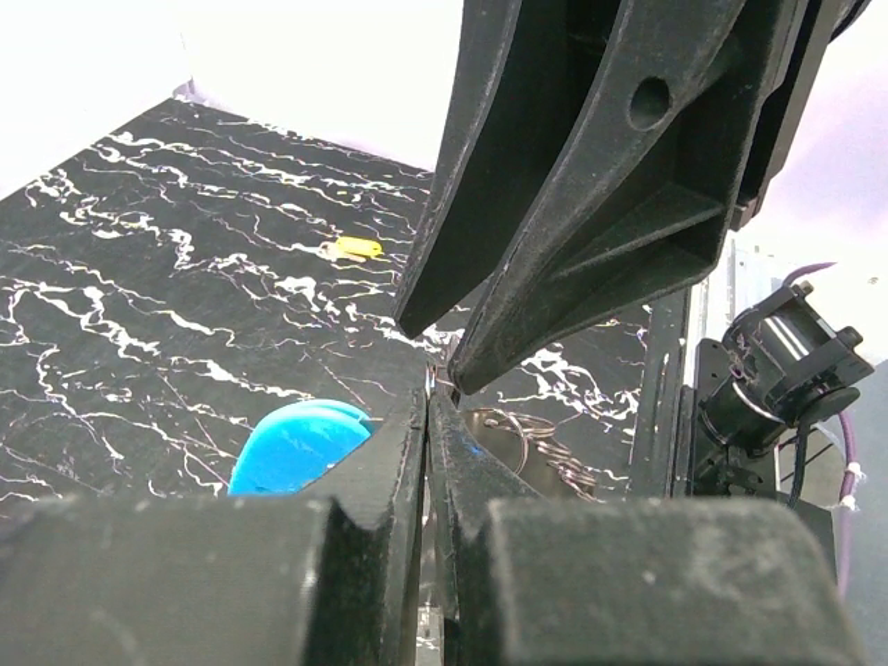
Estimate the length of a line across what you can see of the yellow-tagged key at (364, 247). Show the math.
Actual span ≈ 5.0 cm
Edges: (336, 243), (381, 250)
Apparent span = sqrt((381 - 336)^2 + (250 - 243)^2) = 46 px
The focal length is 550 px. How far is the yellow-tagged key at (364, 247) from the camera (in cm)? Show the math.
Distance from the camera = focal length * actual span / apparent span = 550 * 5.0 / 46 = 59.8 cm
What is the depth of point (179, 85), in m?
0.786
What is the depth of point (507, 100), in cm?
13.3
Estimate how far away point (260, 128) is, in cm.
73.9
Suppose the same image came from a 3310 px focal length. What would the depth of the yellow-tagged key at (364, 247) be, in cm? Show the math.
Distance from the camera = focal length * actual span / apparent span = 3310 * 5.0 / 46 = 359.8 cm
